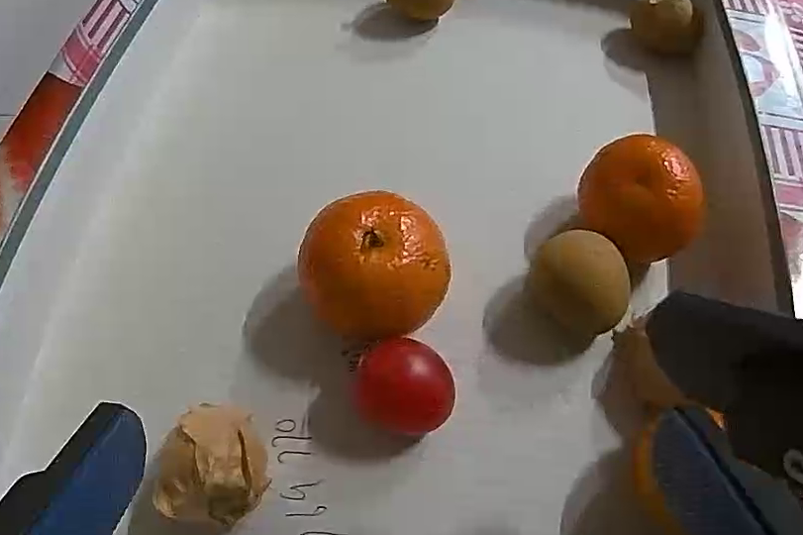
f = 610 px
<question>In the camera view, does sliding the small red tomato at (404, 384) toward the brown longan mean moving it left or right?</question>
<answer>right</answer>
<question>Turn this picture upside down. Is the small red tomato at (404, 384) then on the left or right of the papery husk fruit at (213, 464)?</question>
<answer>left</answer>
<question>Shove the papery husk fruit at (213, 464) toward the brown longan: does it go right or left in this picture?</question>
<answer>right</answer>
